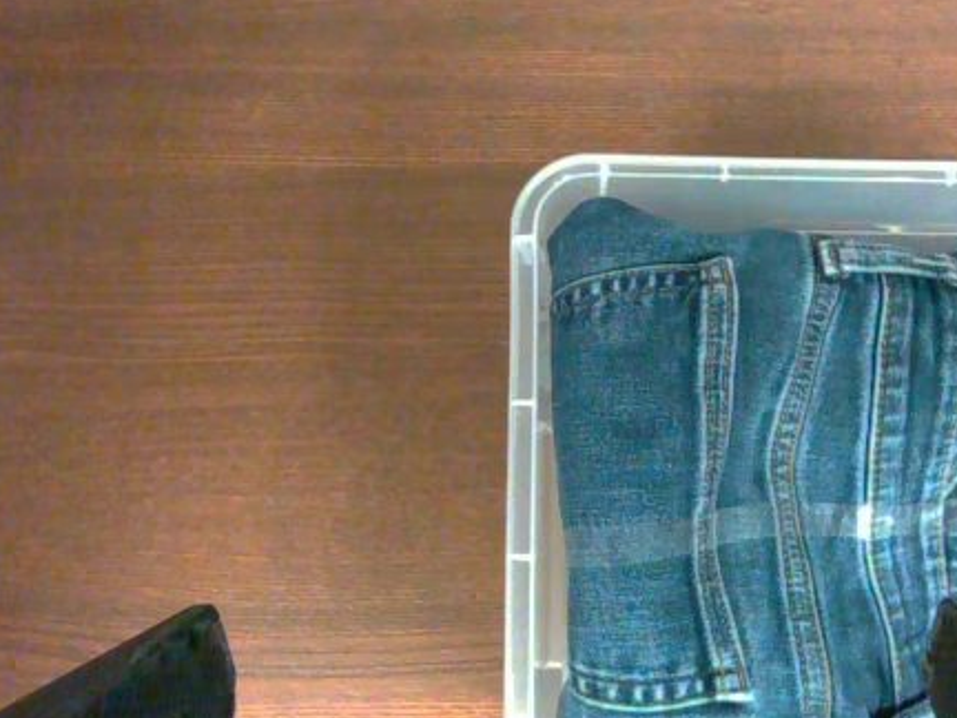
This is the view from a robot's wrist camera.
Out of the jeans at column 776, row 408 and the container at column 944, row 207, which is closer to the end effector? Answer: the jeans
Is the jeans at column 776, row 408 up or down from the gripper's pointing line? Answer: down
